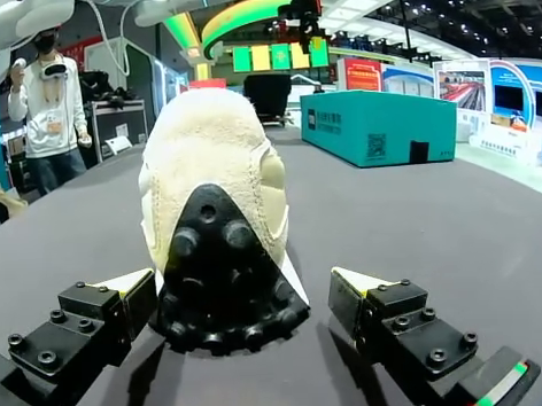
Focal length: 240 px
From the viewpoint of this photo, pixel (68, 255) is 17.2 cm away.
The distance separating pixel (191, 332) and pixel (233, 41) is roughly 714.5 cm.
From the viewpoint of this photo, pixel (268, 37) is 543.7 cm away.
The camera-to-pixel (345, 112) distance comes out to 43.8 cm.
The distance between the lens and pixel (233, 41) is 558.5 cm.
